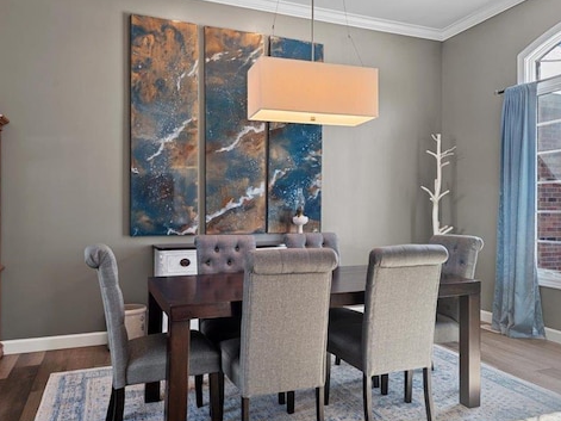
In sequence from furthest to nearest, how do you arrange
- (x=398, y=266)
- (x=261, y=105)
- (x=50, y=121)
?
(x=50, y=121) > (x=261, y=105) > (x=398, y=266)

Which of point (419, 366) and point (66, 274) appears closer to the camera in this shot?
point (419, 366)

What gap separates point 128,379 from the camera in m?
2.24

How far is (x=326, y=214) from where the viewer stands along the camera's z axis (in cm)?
494

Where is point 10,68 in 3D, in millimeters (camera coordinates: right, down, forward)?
(-2186, -1147, 3881)

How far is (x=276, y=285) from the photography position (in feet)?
6.89

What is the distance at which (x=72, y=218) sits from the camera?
13.3ft

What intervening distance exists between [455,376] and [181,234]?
2570 millimetres

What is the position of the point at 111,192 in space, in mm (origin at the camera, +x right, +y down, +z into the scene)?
(-1478, -156, 4164)

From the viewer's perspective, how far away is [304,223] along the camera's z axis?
15.3 ft

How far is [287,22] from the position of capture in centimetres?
480

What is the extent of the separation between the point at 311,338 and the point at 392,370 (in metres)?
0.53

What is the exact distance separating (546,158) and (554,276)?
1078 mm

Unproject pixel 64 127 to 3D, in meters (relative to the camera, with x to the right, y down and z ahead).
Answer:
(-1.82, -0.70, 4.03)

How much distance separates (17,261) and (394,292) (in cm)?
312

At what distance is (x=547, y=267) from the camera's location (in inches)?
166

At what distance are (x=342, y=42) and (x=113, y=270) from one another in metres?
3.77

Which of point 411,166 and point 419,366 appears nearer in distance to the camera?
point 419,366

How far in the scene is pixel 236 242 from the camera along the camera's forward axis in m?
3.46

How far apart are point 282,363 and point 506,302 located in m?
3.04

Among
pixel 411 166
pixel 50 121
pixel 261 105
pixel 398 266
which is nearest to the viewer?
pixel 398 266

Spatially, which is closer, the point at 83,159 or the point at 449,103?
the point at 83,159

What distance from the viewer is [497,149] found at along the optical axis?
4708 millimetres
